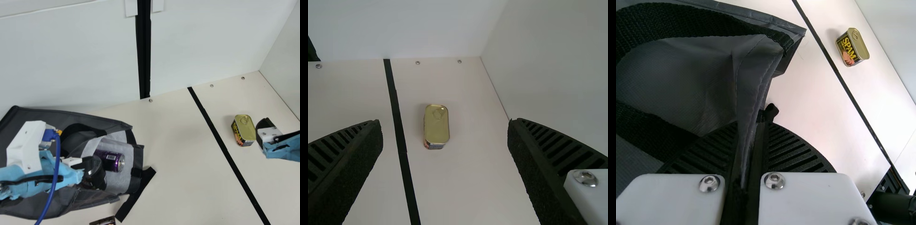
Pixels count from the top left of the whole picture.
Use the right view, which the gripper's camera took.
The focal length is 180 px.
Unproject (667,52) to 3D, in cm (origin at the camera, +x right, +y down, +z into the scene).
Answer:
(-12.6, -7.4, 23.2)

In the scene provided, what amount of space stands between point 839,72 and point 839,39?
90 mm

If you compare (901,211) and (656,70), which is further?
(901,211)

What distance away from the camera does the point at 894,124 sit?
1.779 feet

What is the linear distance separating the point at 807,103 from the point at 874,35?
1.415 feet

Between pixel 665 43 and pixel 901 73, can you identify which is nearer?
pixel 665 43

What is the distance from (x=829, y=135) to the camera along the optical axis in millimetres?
400

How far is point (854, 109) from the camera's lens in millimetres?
464

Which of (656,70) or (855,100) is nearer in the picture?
(656,70)

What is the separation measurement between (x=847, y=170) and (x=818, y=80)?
21.4cm

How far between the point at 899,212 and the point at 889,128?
0.802ft

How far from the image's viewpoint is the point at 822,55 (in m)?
0.46

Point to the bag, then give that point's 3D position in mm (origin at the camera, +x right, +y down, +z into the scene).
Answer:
(686, 70), at (-105, -52, 240)

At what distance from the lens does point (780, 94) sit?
36.2 cm

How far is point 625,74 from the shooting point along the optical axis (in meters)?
0.21

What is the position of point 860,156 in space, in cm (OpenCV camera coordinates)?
(22.6, 11.3, 43.4)

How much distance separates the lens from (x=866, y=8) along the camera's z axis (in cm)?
60.3

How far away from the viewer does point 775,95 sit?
356 millimetres
